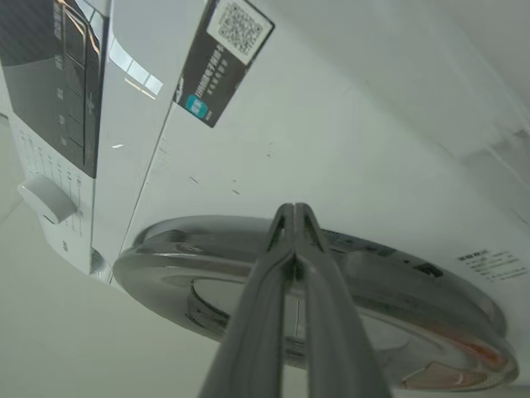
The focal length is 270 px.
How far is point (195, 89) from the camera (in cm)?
14.3
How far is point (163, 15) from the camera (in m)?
0.119
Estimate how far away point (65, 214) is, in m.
0.292
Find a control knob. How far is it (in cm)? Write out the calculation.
Pixel: (47, 199)
Opposite edges: (30, 178), (64, 219)
Size in pixels = √((64 − 30)² + (219 − 178)²) = 53 px
True size ≈ 5.1 cm
Distance = focal length × true size / size in pixels = 270 × 5.1 / 53 = 26.0 cm
